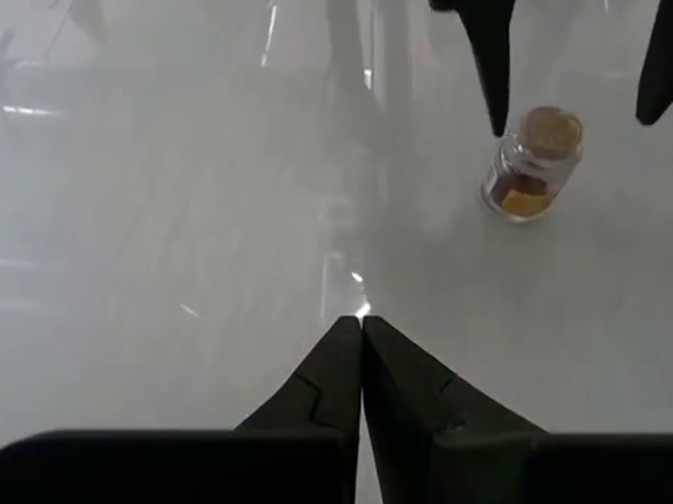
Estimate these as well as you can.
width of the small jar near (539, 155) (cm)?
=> 3.9 cm
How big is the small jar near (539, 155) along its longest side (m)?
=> 0.065 m
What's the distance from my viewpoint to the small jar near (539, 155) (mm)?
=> 234 mm
